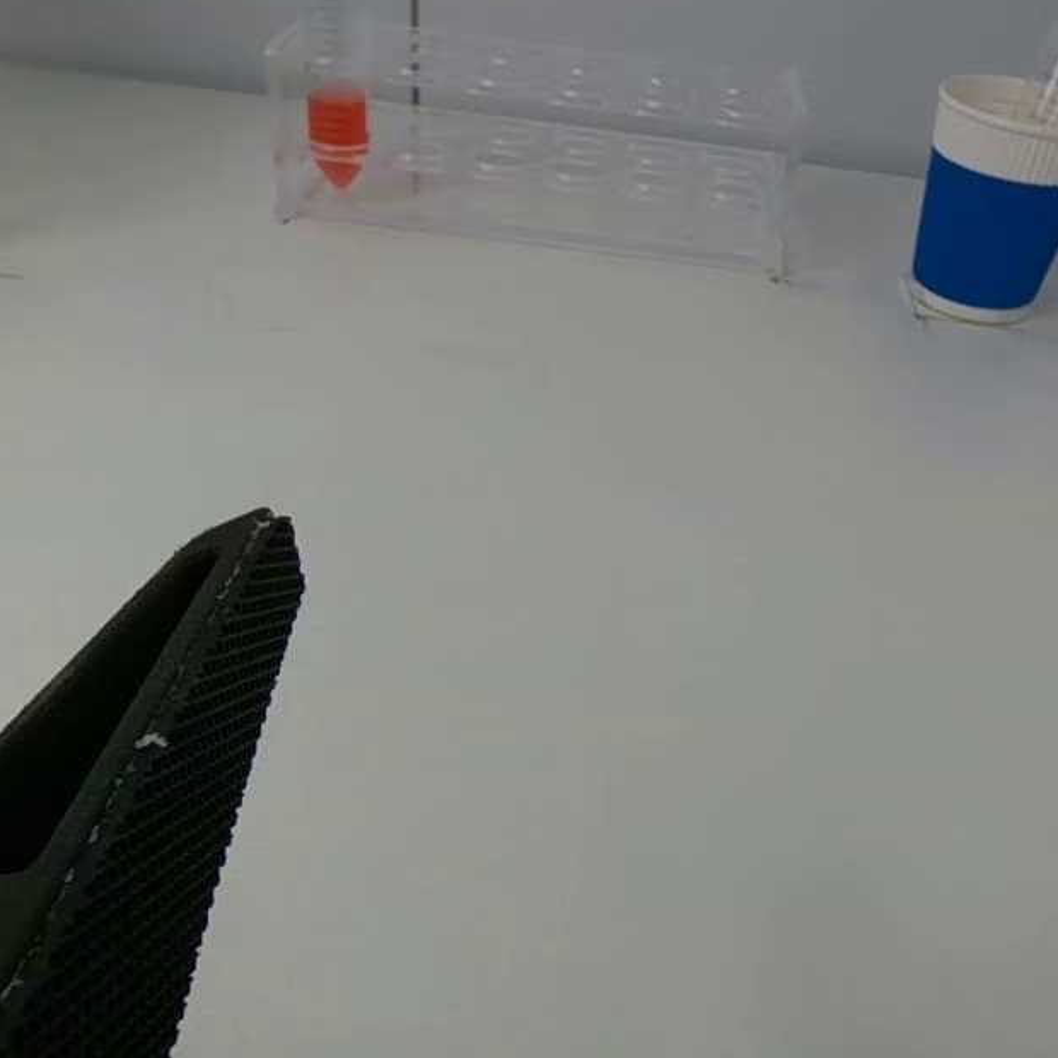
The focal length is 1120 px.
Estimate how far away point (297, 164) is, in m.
0.509
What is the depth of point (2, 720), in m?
0.267
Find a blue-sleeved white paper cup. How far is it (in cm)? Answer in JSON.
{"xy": [1007, 168], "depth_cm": 45.4}
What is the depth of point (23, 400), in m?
0.376
